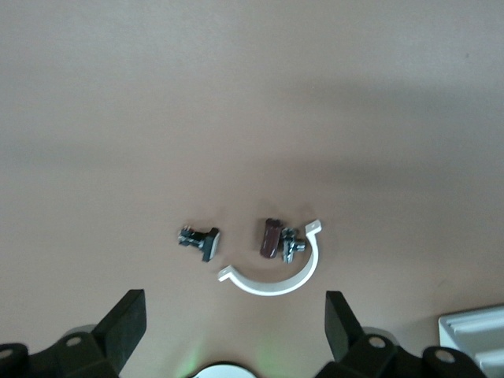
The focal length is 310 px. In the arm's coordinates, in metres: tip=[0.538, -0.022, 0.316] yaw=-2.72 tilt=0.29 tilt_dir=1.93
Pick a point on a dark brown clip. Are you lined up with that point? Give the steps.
Dark brown clip: pixel (270, 237)
Going straight down, the gripper lands at: (250, 156)
Error right in the image ≈ 0.029 m
Error up in the image ≈ -0.131 m
Image right, in the arm's axes = (cos(yaw), sin(yaw)) = (cos(-2.72), sin(-2.72)) = (-0.912, -0.409)
Image up, in the arm's axes = (-sin(yaw), cos(yaw)) = (0.409, -0.912)
Move = error right × image right + error up × image up = 0.029 × (-0.912, -0.409) + (-0.131) × (0.409, -0.912) = (-0.080, 0.108) m
New position = tip + move = (0.538, -0.022) + (-0.080, 0.108) = (0.458, 0.086) m
Distance to move = √((-0.080)² + 0.108²) = 0.134 m
Lined up (within 0.02 m)? 0.134 ≥ 0.02, so no
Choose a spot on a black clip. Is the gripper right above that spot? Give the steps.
Black clip: pixel (201, 239)
Going straight down, the gripper lands at: (250, 156)
Error right in the image ≈ -0.085 m
Error up in the image ≈ -0.137 m
Image right, in the arm's axes = (cos(yaw), sin(yaw)) = (cos(-2.72), sin(-2.72)) = (-0.912, -0.409)
Image up, in the arm's axes = (-sin(yaw), cos(yaw)) = (0.409, -0.912)
Move = error right × image right + error up × image up = -0.085 × (-0.912, -0.409) + (-0.137) × (0.409, -0.912) = (0.021, 0.160) m
New position = tip + move = (0.538, -0.022) + (0.021, 0.160) = (0.559, 0.138) m
Distance to move = √(0.021² + 0.160²) = 0.161 m
Lined up (within 0.02 m)? 0.161 ≥ 0.02, so no
